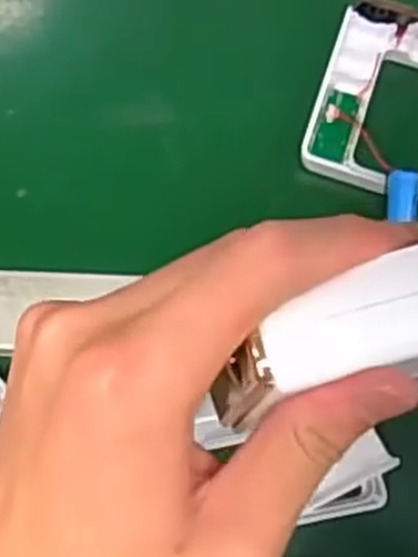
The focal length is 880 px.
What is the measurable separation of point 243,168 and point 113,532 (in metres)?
0.305

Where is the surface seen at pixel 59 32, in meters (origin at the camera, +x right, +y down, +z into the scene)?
(-0.083, -0.137, 0.482)

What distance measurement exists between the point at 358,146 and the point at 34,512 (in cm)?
31.0

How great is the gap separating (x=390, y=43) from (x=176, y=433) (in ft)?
1.172

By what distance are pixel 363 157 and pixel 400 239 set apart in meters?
0.251

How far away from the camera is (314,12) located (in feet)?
1.674

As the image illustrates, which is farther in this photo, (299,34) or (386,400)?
(299,34)

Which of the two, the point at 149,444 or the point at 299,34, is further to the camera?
the point at 299,34

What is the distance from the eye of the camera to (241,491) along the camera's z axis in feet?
0.636

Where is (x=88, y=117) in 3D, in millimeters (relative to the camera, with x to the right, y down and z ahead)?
(-65, -87, 470)

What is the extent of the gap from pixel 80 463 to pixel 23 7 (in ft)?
1.184

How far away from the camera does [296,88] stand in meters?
0.484

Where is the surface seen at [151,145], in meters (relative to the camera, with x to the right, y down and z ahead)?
(-0.031, -0.071, 0.469)

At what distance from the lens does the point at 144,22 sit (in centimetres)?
49.8

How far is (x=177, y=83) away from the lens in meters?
0.483

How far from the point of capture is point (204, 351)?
0.183 metres

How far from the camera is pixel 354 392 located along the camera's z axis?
7.68 inches

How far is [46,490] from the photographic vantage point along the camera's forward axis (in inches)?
7.47

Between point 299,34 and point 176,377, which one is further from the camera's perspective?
point 299,34

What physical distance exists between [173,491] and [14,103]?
32.7cm

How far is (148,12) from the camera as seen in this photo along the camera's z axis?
0.502 meters
